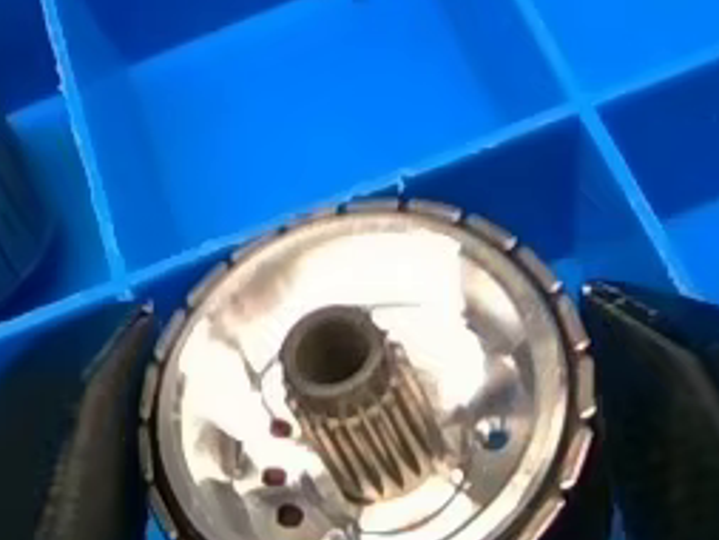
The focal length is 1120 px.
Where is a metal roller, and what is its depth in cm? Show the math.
Pixel: (370, 439)
Endpoints: (148, 484), (595, 415)
Size in pixels = √((595 - 148)² + (484 - 415)²) = 452 px
Actual size ≈ 3.8 cm
Depth = focal length · actual size / size in pixels = 1120 · 3.8 / 452 = 9.4 cm
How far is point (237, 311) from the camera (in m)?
0.102
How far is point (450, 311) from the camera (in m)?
0.098
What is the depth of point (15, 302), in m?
0.150
